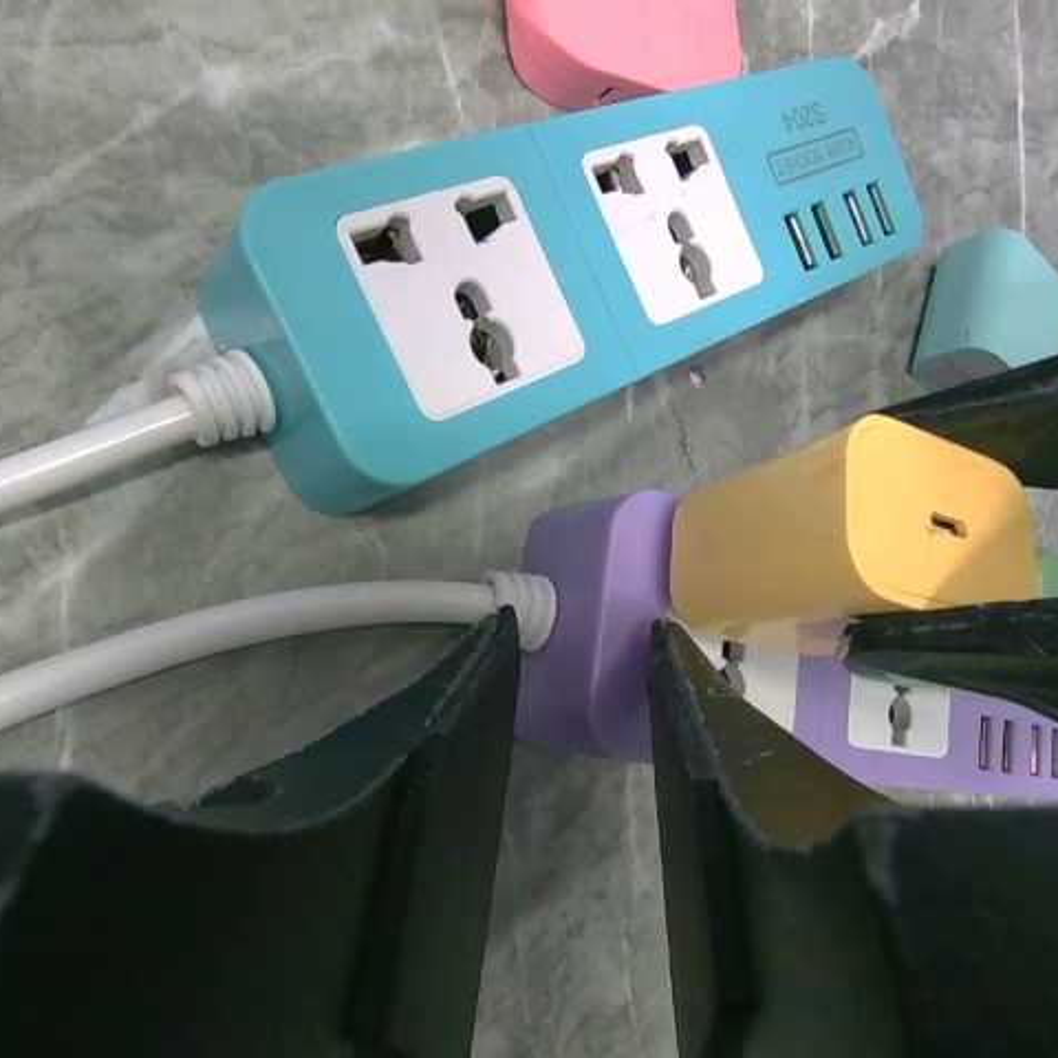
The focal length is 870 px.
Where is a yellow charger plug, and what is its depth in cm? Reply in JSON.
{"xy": [880, 519], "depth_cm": 11.9}
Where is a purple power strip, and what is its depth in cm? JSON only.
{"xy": [607, 549], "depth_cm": 14.6}
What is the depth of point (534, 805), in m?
0.170
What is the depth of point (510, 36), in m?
0.179
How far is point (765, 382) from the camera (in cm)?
21.8
